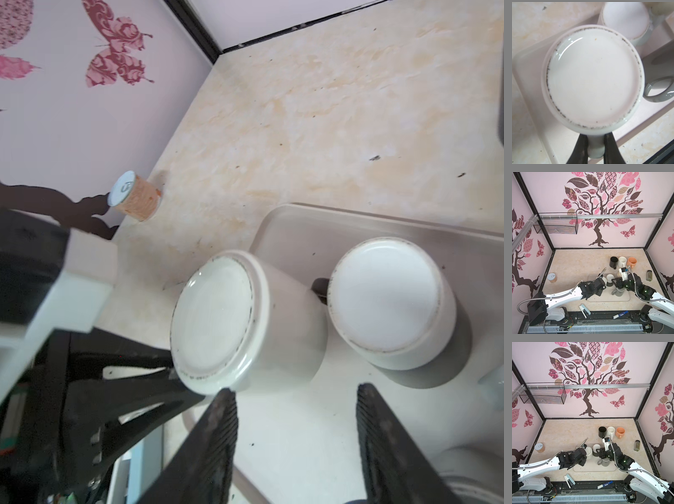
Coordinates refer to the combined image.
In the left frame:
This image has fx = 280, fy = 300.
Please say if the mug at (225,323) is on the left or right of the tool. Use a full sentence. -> To reach the mug at (225,323), the hand has to go left.
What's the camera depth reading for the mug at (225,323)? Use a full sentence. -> From the viewpoint of this photo, the mug at (225,323) is 16.6 cm away.
